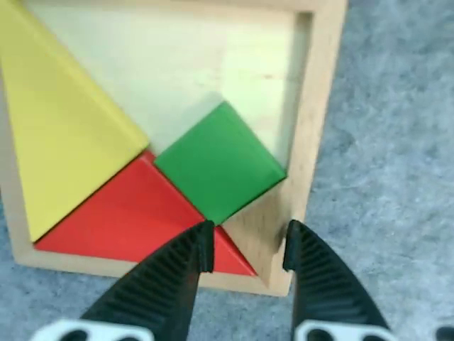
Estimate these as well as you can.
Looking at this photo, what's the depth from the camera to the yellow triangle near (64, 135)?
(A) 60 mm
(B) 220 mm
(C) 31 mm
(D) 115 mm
D
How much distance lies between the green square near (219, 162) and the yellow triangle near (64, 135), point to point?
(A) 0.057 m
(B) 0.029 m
A
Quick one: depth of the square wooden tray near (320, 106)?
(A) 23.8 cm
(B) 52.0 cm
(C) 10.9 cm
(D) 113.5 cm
C
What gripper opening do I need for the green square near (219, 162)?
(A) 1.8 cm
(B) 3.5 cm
B
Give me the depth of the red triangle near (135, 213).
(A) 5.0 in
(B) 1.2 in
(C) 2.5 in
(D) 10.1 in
A
